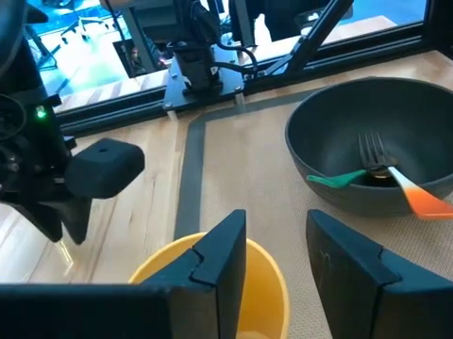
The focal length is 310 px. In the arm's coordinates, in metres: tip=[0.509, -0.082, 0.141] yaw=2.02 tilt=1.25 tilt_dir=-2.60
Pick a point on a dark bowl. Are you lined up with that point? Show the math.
Dark bowl: at (427, 121)
Where the gripper would land if it went straight down: below the image
Gap right in the image ≈ 0.130 m
Gap up in the image ≈ 0.171 m
Image right, in the arm's axes = (cos(yaw), sin(yaw)) = (cos(2.02), sin(2.02)) = (-0.434, 0.901)
Image up, in the arm's axes = (-sin(yaw), cos(yaw)) = (-0.901, -0.434)
Move = gap right × image right + gap up × image up = 0.130 × (-0.434, 0.901) + 0.171 × (-0.901, -0.434) = (-0.210, 0.043) m
New position = tip + move = (0.509, -0.082) + (-0.210, 0.043) = (0.299, -0.039) m
Distance to move = √((-0.210)² + 0.043²) = 0.214 m
Lined up (within 0.02 m)? 0.214 ≥ 0.02, so no
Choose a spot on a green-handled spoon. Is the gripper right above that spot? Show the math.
Green-handled spoon: at (337, 182)
Where the gripper would land if it went straight down: below the image
Gap right in the image ≈ 0.033 m
Gap up in the image ≈ 0.084 m
Image right, in the arm's axes = (cos(yaw), sin(yaw)) = (cos(2.02), sin(2.02)) = (-0.434, 0.901)
Image up, in the arm's axes = (-sin(yaw), cos(yaw)) = (-0.901, -0.434)
Move = gap right × image right + gap up × image up = 0.033 × (-0.434, 0.901) + 0.084 × (-0.901, -0.434) = (-0.090, -0.007) m
New position = tip + move = (0.509, -0.082) + (-0.090, -0.007) = (0.419, -0.089) m
Distance to move = √((-0.090)² + (-0.007)²) = 0.090 m
Lined up (within 0.02 m)? 0.090 ≥ 0.02, so no
